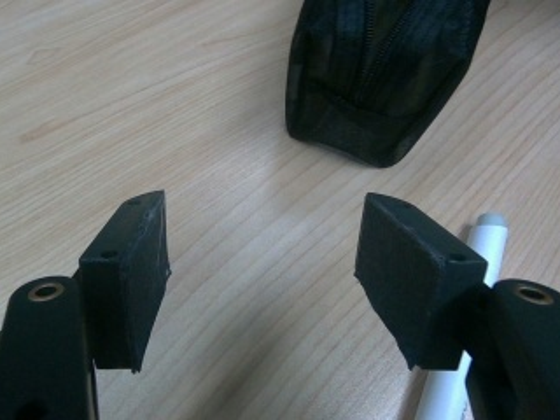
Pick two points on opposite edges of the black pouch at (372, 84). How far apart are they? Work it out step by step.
Actual size ≈ 6.5 cm
Edges: (287, 84), (457, 84)
Apparent size = 457 − 287 = 170 px
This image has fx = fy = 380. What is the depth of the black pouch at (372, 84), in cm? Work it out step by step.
Distance = focal length × actual size ÷ apparent size = 380 × 6.5 ÷ 170 = 14.5 cm
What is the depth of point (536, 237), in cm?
16.0
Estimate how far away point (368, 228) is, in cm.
10.1
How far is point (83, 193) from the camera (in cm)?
17.2
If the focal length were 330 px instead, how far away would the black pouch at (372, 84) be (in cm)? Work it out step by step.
Distance = focal length × actual size ÷ apparent size = 330 × 6.5 ÷ 170 = 12.6 cm
